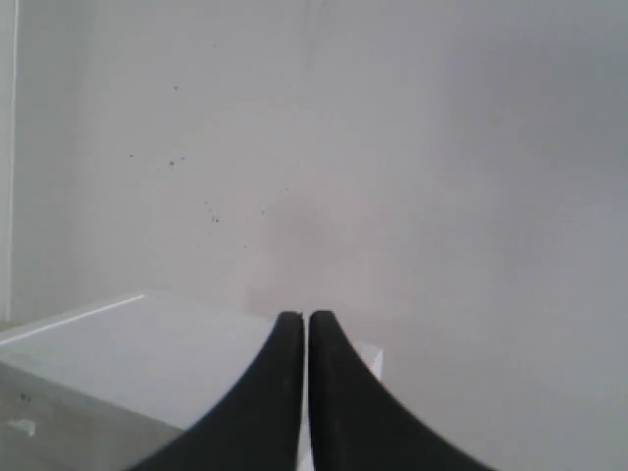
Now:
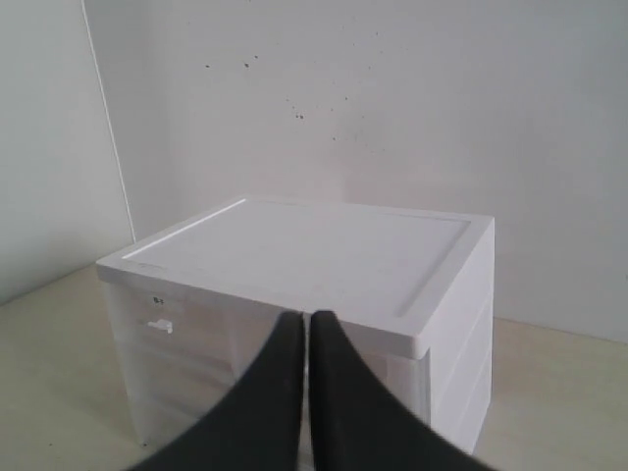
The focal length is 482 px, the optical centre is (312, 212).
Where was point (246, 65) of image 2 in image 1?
[172, 163]
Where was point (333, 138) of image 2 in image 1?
[243, 246]
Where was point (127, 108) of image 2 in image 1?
[34, 179]
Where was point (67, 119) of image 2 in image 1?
out of view
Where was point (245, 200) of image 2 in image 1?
[143, 296]
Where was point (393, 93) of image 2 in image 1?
[306, 215]
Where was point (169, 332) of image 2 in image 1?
[30, 434]
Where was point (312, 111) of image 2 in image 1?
[228, 217]
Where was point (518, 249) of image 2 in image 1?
[401, 379]
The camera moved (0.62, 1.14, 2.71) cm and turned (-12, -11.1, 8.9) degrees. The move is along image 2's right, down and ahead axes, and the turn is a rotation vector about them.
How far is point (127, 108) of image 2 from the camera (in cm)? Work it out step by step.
In image 1: (34, 179)
Lens distortion: small
Corrected for the turn = (34, 179) rotated by (12, 11.1, -8.9) degrees = (133, 117)
Shift in y = 117 - 108 = 9 px, too small to triangulate
Depth by eye ~ 107.5 cm
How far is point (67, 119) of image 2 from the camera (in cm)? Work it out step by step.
In image 1: out of view, so can't triangulate
Depth by eye ~ 105.5 cm
